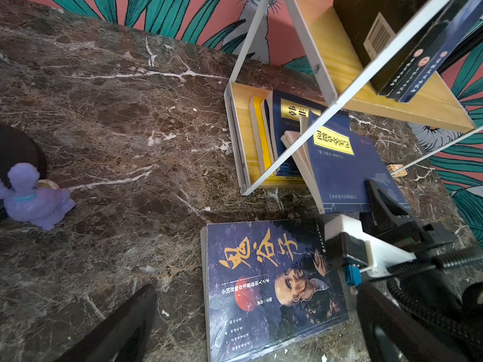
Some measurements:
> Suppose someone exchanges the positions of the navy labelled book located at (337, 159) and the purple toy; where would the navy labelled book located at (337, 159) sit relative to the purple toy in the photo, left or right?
left
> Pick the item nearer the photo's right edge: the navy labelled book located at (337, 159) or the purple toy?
the navy labelled book
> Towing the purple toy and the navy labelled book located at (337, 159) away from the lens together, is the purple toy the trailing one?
yes
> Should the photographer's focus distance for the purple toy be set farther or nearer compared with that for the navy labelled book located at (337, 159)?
nearer
